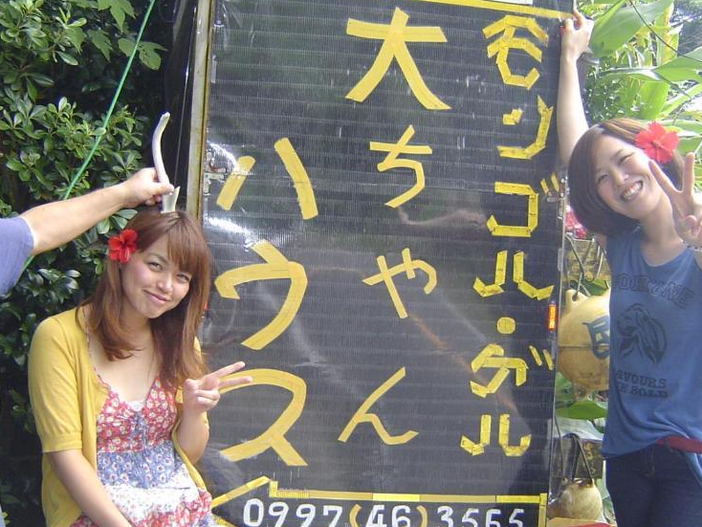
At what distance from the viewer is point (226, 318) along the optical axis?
3.37 m

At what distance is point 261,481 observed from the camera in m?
3.38

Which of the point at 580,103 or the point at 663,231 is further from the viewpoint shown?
the point at 580,103

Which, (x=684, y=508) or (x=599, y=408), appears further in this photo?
(x=599, y=408)

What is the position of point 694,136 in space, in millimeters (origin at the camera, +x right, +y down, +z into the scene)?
(1413, -522, 3950)

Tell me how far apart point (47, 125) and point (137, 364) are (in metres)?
1.03

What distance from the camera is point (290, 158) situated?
3.41 metres

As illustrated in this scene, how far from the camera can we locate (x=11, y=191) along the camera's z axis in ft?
11.1

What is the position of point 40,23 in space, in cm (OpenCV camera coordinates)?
(-110, -85, 339)

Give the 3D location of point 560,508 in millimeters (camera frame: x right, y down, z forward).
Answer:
(865, 1009, 3885)

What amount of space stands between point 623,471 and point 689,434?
0.89ft

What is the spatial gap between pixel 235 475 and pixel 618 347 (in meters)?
1.40

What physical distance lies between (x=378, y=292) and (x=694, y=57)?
1.61m

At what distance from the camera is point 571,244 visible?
3.94 meters

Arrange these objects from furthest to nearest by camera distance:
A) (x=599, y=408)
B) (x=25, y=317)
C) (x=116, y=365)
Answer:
1. (x=599, y=408)
2. (x=25, y=317)
3. (x=116, y=365)

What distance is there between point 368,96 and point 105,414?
4.90ft

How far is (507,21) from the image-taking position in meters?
3.55

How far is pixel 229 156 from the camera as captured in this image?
337 cm

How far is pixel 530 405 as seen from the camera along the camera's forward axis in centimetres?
356

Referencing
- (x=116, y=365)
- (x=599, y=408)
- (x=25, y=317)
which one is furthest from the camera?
(x=599, y=408)

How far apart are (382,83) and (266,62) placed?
0.42m

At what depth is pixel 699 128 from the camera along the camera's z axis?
4284mm
